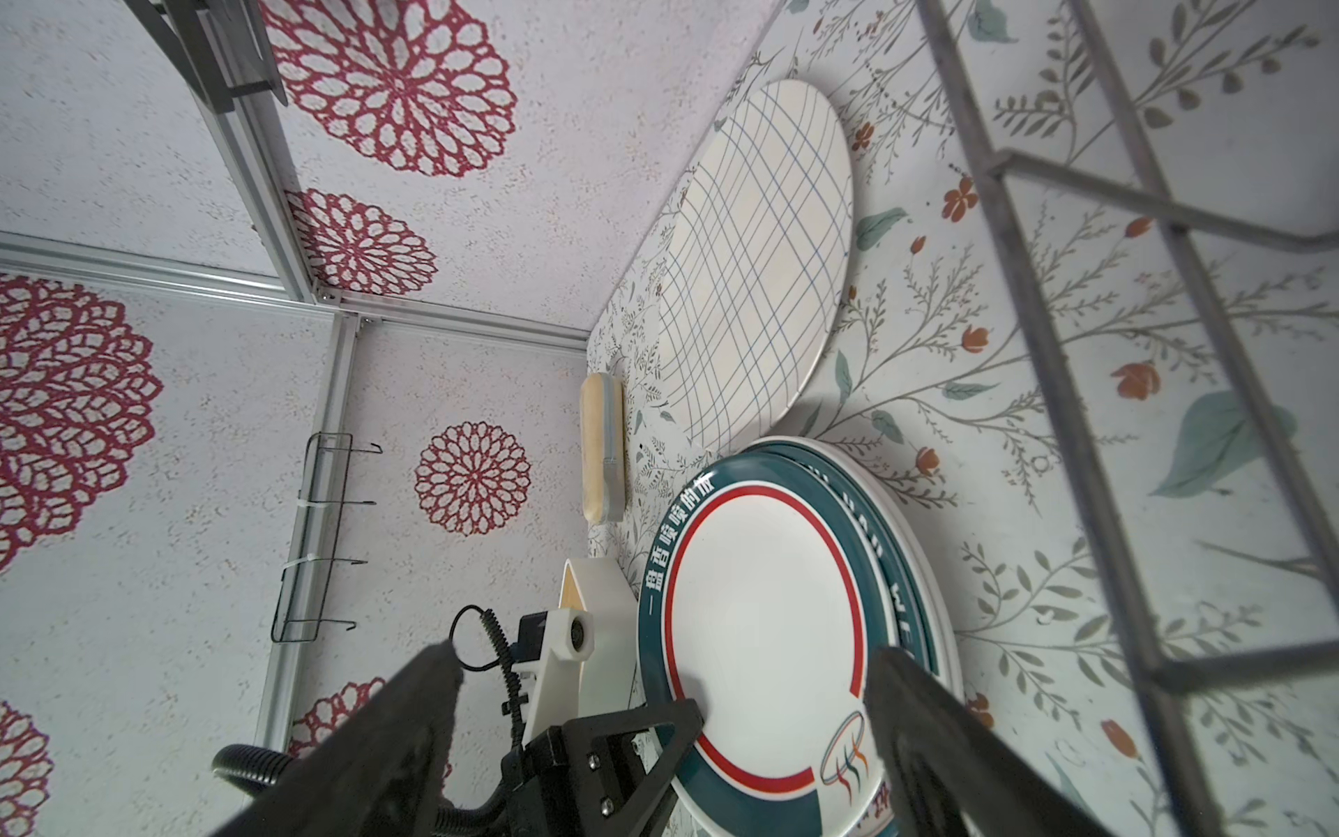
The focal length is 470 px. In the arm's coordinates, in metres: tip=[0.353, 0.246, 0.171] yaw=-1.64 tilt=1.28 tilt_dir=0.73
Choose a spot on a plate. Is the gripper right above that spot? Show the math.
Plate: at (760, 242)
Going straight down, the gripper lands at: (1117, 633)
Error right in the image ≈ -0.159 m
Error up in the image ≈ 0.229 m
Image right, in the arm's axes = (cos(yaw), sin(yaw)) = (cos(-1.64), sin(-1.64)) = (-0.069, -0.998)
Image up, in the arm's axes = (-sin(yaw), cos(yaw)) = (0.998, -0.069)
Move = error right × image right + error up × image up = -0.159 × (-0.069, -0.998) + 0.229 × (0.998, -0.069) = (0.240, 0.143) m
New position = tip + move = (0.353, 0.246) + (0.240, 0.143) = (0.593, 0.389) m
Distance to move = √(0.240² + 0.143²) = 0.279 m
Lined up (within 0.02 m)? 0.279 ≥ 0.02, so no
